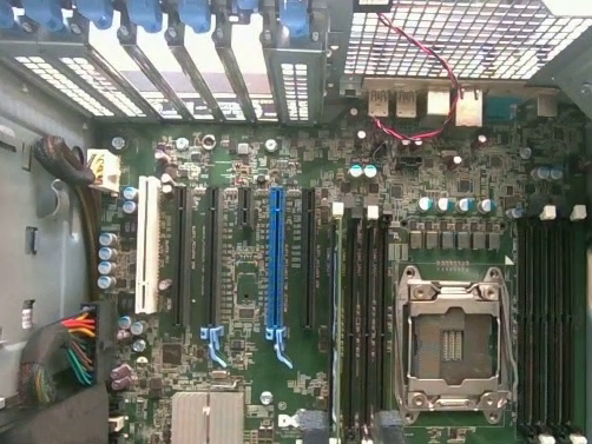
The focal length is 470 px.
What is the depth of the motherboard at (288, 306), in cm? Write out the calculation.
Actual size ≈ 30.9 cm
Edges: (118, 309), (583, 301)
Size in the image = √((583 - 118)² + (309 - 301)²) = 465 px
Depth = focal length · actual size / size in the image = 470 · 30.9 / 465 = 31.2 cm
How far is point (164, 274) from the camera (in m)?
0.305
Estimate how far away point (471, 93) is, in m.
0.286
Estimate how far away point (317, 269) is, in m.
0.309
